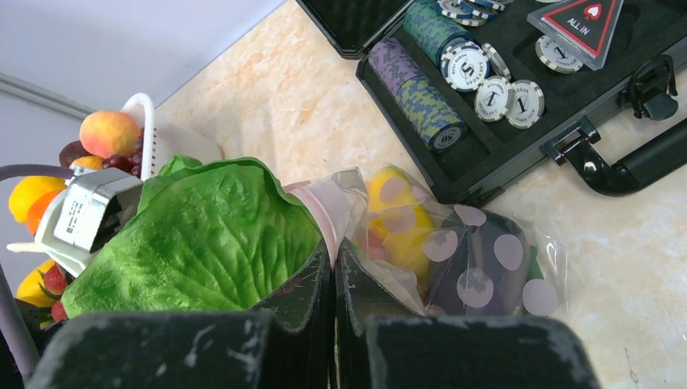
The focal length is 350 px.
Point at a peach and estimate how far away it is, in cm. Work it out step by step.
Location: (110, 131)
Edge pixels: (110, 111), (110, 156)
Apparent span = 156 - 111 = 45 px
True span ≈ 6.7 cm
Distance from the camera = focal length * true span / apparent span = 350 * 6.7 / 45 = 52.1 cm
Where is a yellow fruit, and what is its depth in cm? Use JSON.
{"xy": [34, 185], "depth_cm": 53.9}
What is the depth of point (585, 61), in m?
0.27
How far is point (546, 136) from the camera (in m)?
0.26
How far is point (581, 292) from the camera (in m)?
0.27
